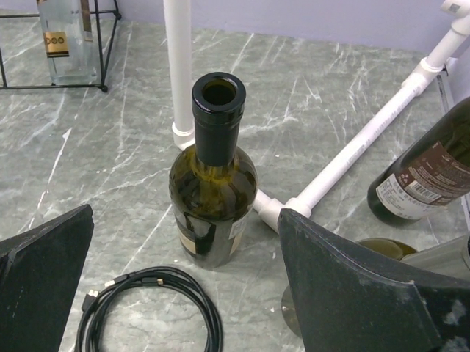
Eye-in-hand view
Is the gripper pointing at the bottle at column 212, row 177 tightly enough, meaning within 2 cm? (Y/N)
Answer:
N.
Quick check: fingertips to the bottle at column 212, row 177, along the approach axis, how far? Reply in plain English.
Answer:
The remaining forward travel before the fingers are even with the bottle at column 212, row 177 is 6.3 cm.
